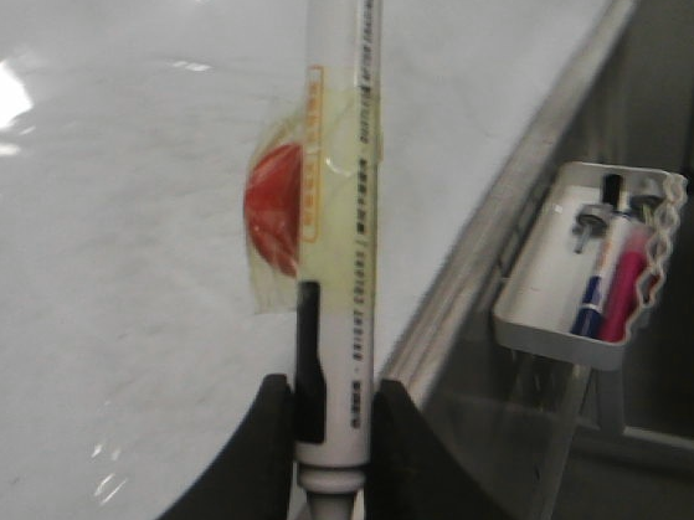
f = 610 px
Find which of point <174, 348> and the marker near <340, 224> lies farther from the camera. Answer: point <174, 348>
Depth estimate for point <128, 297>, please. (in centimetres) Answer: approx. 18.6 cm
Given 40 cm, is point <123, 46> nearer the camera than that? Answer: yes
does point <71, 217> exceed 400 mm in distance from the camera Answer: no
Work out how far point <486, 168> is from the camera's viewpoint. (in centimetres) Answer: approx. 29.4 cm
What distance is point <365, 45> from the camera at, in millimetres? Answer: approx. 112 mm
